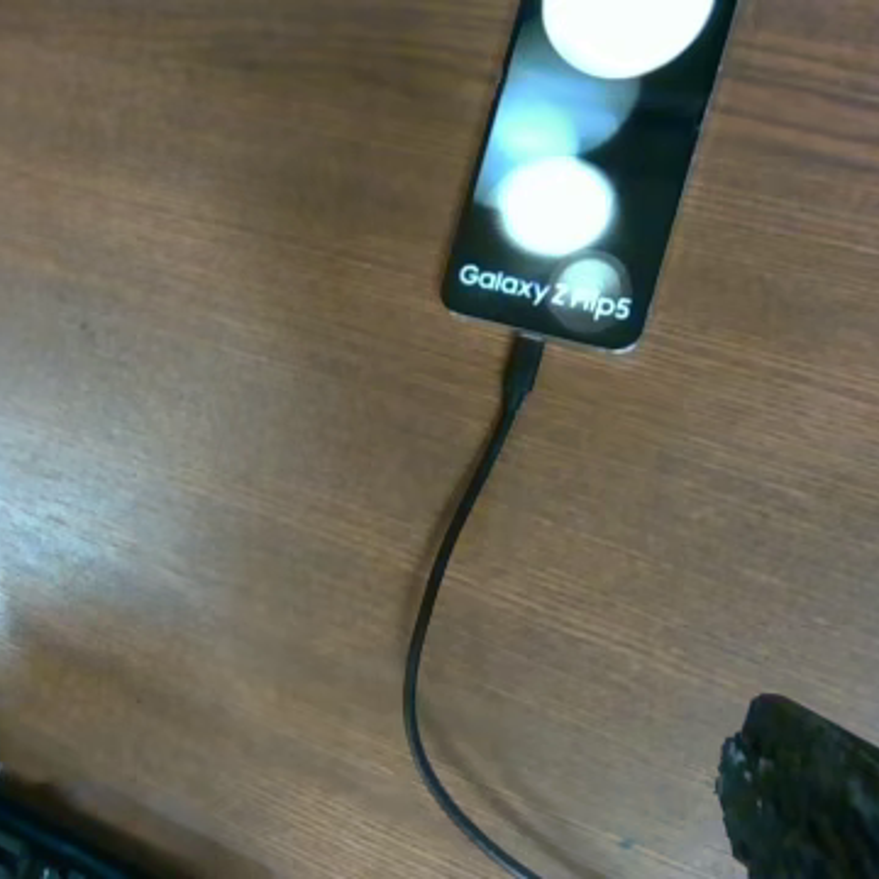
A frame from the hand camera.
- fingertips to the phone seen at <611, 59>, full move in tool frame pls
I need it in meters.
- Move 0.083 m to the right, 0.077 m up and 0.227 m forward.
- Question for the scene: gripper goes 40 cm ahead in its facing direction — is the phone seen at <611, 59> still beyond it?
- No.
